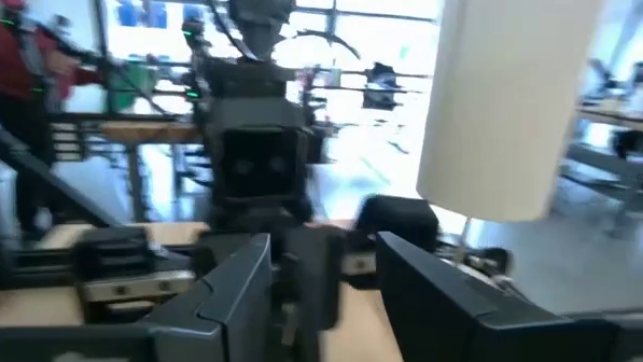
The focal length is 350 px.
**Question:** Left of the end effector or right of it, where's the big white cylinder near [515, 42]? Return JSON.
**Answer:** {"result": "right"}

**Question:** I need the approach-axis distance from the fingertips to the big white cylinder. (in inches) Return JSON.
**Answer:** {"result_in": 10.3}

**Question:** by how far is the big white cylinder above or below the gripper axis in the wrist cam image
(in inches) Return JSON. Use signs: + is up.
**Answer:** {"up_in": 2.8}

